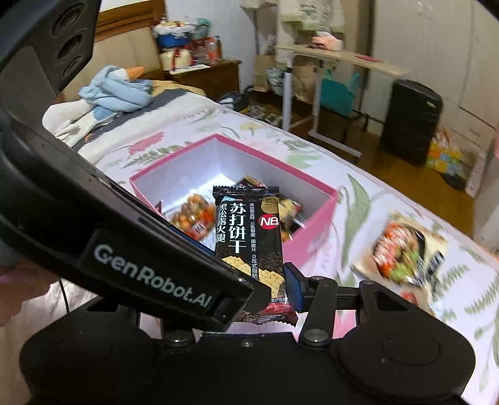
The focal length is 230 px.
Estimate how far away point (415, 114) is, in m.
1.039
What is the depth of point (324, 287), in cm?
9.2
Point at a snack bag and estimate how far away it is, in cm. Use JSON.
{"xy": [248, 231], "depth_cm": 16.6}
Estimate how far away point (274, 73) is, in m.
1.499
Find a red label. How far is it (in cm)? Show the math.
Location: (267, 221)
Edges: (258, 221), (278, 221)
Span in pixels = 278 − 258 = 20 px
Real span ≈ 1.5 cm
Depth = focal length × real span / span in pixels = 230 × 1.5 / 20 = 17.2 cm
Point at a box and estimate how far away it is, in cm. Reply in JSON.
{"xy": [215, 160], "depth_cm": 49.7}
